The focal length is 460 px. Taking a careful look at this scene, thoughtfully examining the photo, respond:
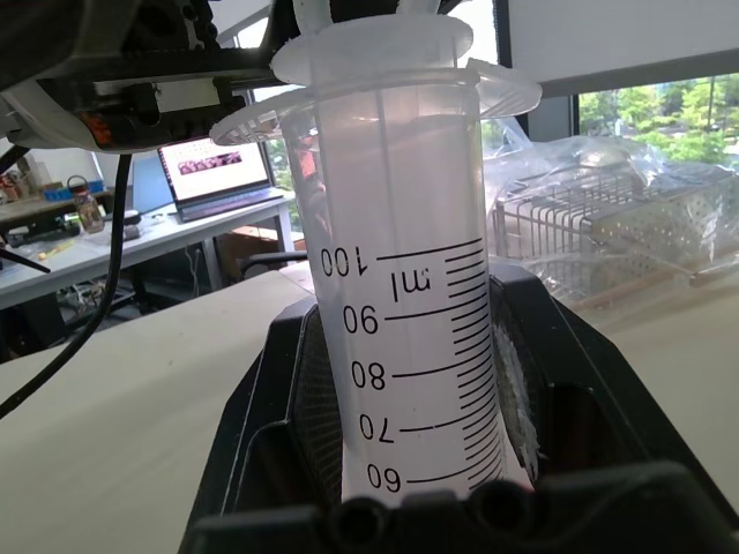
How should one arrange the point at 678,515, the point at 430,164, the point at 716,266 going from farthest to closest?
the point at 716,266 > the point at 430,164 > the point at 678,515

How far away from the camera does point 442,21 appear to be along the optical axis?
0.070 meters

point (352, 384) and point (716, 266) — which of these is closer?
point (352, 384)

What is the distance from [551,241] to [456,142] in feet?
1.077

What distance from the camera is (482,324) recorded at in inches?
3.06

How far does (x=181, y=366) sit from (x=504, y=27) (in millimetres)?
873

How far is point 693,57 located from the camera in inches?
23.28

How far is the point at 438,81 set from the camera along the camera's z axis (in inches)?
2.74

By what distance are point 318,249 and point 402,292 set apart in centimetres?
1.7

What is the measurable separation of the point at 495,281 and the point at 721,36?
69.8 centimetres

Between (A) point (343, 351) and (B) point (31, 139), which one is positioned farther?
(B) point (31, 139)

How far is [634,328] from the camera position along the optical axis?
0.321 meters

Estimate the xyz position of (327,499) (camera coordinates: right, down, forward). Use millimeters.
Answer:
(-6, 34, 69)

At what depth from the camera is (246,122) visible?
77mm

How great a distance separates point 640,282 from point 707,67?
443 millimetres

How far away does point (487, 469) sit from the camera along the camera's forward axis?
0.273 ft

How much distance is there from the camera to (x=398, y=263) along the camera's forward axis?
0.072m

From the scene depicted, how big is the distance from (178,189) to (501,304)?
1.307 m

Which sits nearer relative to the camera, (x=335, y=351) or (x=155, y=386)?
(x=335, y=351)

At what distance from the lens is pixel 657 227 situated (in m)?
0.335

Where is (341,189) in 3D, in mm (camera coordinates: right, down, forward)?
(-4, -14, 73)

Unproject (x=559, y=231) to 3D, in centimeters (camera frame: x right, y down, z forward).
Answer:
(15.8, -3.7, 36.3)

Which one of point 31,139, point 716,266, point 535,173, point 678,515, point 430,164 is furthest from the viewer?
point 535,173
